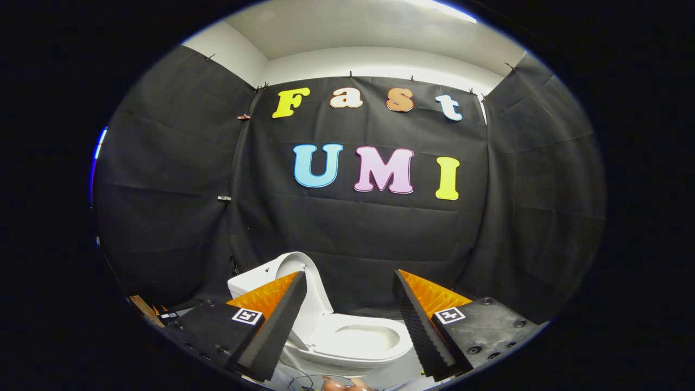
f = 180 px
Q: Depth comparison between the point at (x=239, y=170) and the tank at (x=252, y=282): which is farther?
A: point at (x=239, y=170)
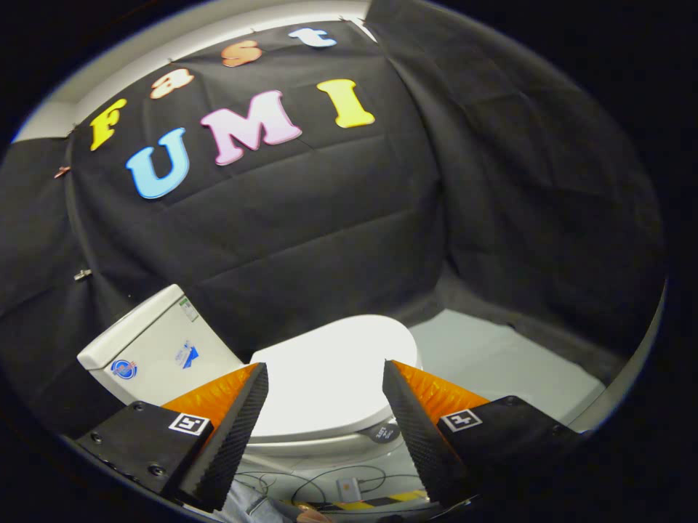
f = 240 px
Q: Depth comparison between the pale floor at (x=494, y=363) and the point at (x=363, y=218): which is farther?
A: point at (x=363, y=218)
